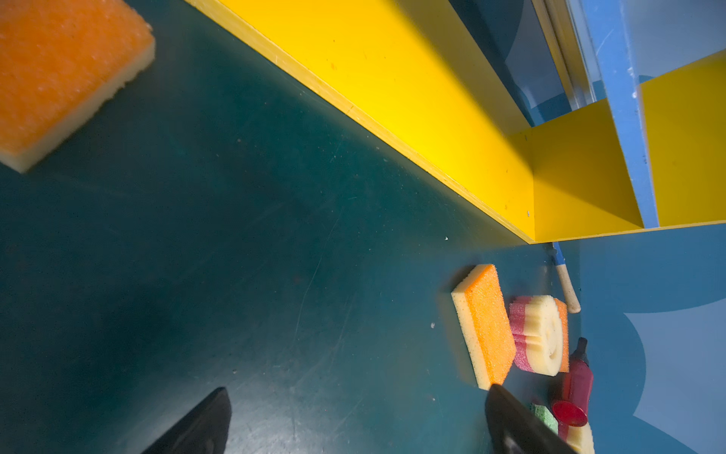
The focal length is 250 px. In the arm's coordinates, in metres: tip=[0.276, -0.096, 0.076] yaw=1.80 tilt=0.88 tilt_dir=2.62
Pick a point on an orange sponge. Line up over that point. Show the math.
Orange sponge: pixel (477, 297)
Where the gripper would land: (277, 361)
Error right in the picture ~ 0.205 m
Error up in the picture ~ 0.029 m
Picture right, in the arm's axes = (cos(yaw), sin(yaw)) = (cos(1.80), sin(1.80)) = (-0.227, 0.974)
Picture up, in the arm's axes = (-sin(yaw), cos(yaw)) = (-0.974, -0.227)
Move = error right * picture right + error up * picture up = 0.205 * (-0.227, 0.974) + 0.029 * (-0.974, -0.227) = (-0.075, 0.193) m
Target = tip + move = (0.276, -0.096) + (-0.075, 0.193) = (0.201, 0.097) m
Distance to move = sqrt((-0.075)**2 + 0.193**2) = 0.207 m
Lined up before moving (within 0.02 m)? 0.207 >= 0.02, so no
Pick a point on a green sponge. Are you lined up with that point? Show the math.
Green sponge: pixel (543, 409)
Where the gripper would land: (277, 361)
Error right in the picture ~ 0.405 m
Error up in the picture ~ -0.126 m
Picture right, in the arm's axes = (cos(yaw), sin(yaw)) = (cos(1.80), sin(1.80)) = (-0.227, 0.974)
Picture up, in the arm's axes = (-sin(yaw), cos(yaw)) = (-0.974, -0.227)
Move = error right * picture right + error up * picture up = 0.405 * (-0.227, 0.974) + (-0.126) * (-0.974, -0.227) = (0.031, 0.423) m
Target = tip + move = (0.276, -0.096) + (0.031, 0.423) = (0.307, 0.327) m
Distance to move = sqrt(0.031**2 + 0.423**2) = 0.424 m
Lined up (within 0.02 m)? 0.424 >= 0.02, so no
